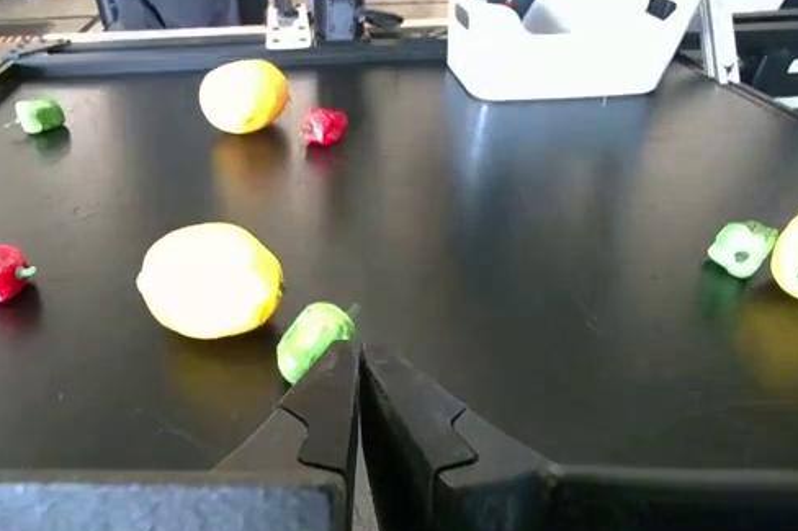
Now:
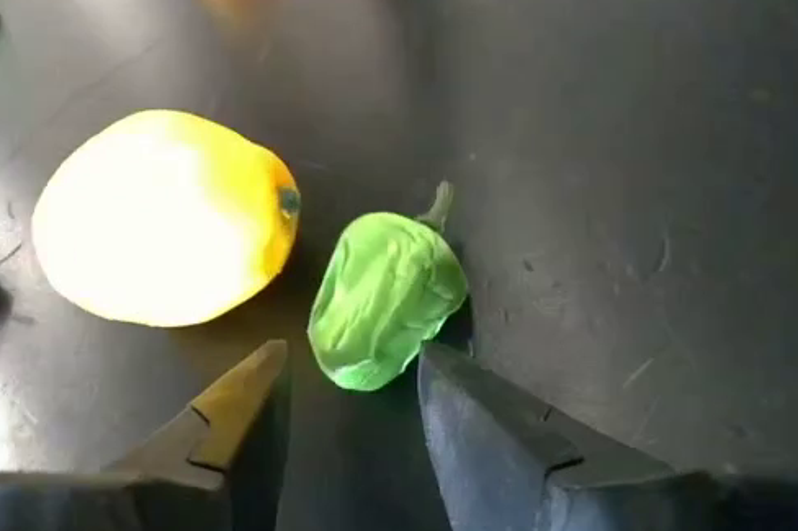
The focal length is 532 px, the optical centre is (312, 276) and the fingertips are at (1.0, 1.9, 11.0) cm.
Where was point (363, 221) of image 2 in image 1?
[317, 305]
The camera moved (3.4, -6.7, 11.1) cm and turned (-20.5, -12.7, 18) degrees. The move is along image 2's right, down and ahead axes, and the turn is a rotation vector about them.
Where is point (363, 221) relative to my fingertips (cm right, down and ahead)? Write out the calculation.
In image 1: (317, 305)
Lens distortion: small
With the camera's turn undone = (317, 305) rotated by (20.5, 12.7, -18) degrees = (417, 87)
Disparity in y = 87 − 221 = -134 px
Pixels from centre = 87 − 276 = -189 px
Depth = (focal length × move down − pixels from centre × move ahead) / disparity = (532 × (-6.7) − (-189) × 11.1) / (-134) = (-3564.4 − (-2097.9)) / (-134) = -1466.5 / (-134) = 10.9 cm
Right of the camera = (x − centre x) × depth / focal length = (363 − 312) × 10.9 / 532 = 1.0 cm
Down from the camera = (y − centre y) × depth / focal length = (221 − 276) × 10.9 / 532 = -1.1 cm
Offset = (right, down, depth) − fingertips = (1.0, -1.1, 10.9) − (1.0, 1.9, 11.0) = (0.0, -3.0, -0.1) cm
Between the fingers? no
